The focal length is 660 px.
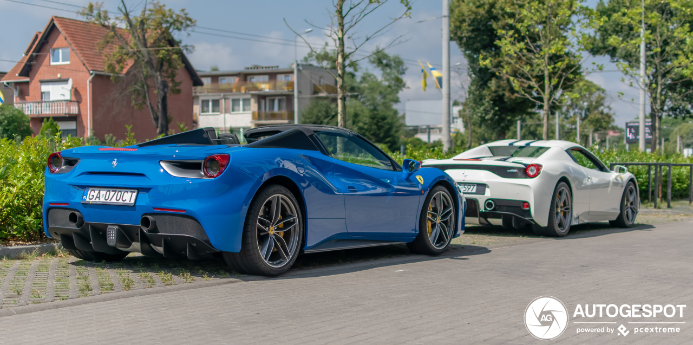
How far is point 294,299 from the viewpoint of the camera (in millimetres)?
4754

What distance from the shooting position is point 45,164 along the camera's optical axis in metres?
7.36

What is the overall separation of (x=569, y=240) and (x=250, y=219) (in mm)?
5484

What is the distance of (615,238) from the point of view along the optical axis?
962cm

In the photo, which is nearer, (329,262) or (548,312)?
(548,312)

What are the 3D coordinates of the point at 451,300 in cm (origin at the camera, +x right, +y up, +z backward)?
(77, -94, -487)

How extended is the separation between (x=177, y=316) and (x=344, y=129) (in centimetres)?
305

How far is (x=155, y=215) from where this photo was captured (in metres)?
5.11

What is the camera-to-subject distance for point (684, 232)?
34.0 ft

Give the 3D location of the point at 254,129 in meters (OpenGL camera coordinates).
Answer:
(-0.95, 0.44, -6.84)

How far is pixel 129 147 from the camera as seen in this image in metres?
5.64

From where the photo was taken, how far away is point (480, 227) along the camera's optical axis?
11.0 metres

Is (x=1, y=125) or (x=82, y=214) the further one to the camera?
(x=1, y=125)

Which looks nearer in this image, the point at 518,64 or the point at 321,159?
the point at 321,159

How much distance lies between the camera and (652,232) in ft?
34.3

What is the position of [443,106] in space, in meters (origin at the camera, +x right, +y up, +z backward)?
(2.56, 1.74, -17.58)

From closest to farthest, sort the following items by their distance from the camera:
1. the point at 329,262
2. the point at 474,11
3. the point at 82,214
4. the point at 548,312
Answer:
1. the point at 548,312
2. the point at 82,214
3. the point at 329,262
4. the point at 474,11

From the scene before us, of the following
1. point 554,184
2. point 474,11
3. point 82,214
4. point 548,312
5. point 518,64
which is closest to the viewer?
point 548,312

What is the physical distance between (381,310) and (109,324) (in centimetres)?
174

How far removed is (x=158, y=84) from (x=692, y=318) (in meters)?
44.6

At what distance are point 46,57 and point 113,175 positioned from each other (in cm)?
5401

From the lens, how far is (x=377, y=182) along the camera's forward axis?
6.56m

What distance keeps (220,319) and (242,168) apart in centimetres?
141
